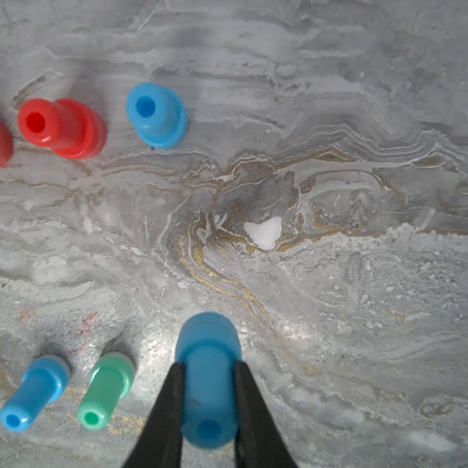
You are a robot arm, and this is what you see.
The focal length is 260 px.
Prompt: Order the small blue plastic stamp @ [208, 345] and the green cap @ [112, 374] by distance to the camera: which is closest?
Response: Of the small blue plastic stamp @ [208, 345] and the green cap @ [112, 374], the camera is closer to the small blue plastic stamp.

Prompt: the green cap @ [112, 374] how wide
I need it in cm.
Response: The green cap @ [112, 374] measures 2 centimeters across.

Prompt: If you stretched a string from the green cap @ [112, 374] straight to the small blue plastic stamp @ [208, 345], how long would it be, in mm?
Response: The green cap @ [112, 374] and the small blue plastic stamp @ [208, 345] sit about 92 millimeters from each other.

